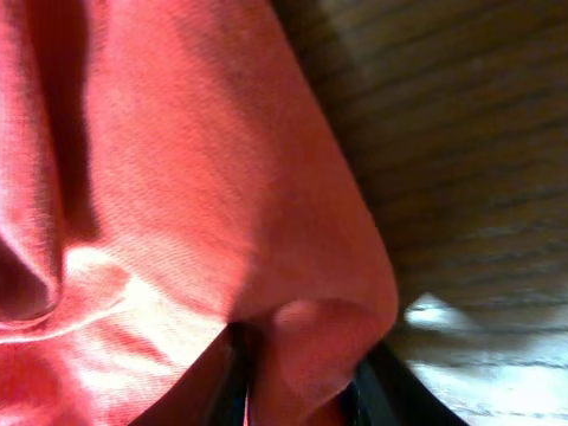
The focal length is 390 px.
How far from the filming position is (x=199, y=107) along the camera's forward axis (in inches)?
2.81

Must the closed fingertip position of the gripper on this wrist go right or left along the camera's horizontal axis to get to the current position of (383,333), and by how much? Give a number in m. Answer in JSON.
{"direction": "right", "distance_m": 0.018}

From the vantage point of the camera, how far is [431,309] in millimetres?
81

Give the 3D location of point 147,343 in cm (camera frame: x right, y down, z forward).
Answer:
(-3.9, 3.7, 11.0)

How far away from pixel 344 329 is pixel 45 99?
0.079 m

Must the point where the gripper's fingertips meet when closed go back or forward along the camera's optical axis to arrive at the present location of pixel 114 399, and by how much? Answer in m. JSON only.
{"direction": "forward", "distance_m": 0.030}

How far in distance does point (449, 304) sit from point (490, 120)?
0.038 meters

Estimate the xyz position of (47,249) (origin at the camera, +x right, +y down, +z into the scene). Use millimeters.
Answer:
(-53, 8, 87)

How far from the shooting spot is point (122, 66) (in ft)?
0.247

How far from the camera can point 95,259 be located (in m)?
0.093

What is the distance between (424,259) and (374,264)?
0.034ft

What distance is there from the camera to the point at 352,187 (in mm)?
75

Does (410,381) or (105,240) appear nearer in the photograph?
(410,381)

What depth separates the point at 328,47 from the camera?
69 millimetres

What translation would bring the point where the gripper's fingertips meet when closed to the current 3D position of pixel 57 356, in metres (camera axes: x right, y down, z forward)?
(-0.075, 0.011, 0.028)

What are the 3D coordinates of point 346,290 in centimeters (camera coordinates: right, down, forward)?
(1.3, 1.6, 7.7)

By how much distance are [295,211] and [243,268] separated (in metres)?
0.017

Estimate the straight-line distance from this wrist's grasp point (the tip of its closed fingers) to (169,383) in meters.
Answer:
0.043

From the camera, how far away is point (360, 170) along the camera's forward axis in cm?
7.6

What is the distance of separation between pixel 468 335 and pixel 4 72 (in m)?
0.109

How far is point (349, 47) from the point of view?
0.067 m

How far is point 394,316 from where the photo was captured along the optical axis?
79 millimetres

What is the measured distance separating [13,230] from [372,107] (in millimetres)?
80
